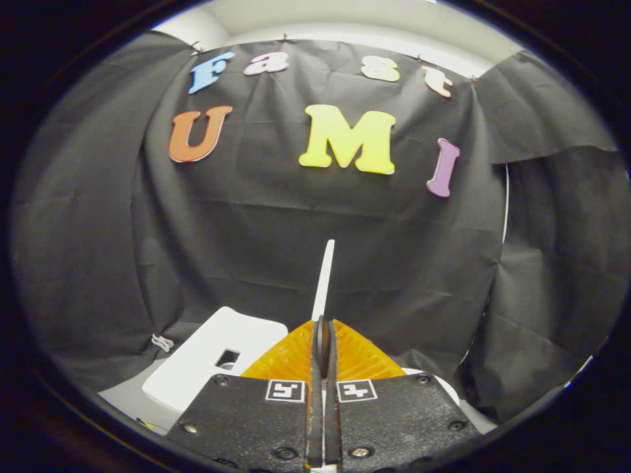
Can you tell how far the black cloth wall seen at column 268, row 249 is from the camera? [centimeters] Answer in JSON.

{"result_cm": 90.4}

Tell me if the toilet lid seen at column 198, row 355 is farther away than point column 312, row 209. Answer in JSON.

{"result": false}

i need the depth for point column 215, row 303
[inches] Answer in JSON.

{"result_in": 38.5}

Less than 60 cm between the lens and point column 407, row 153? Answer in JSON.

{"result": false}

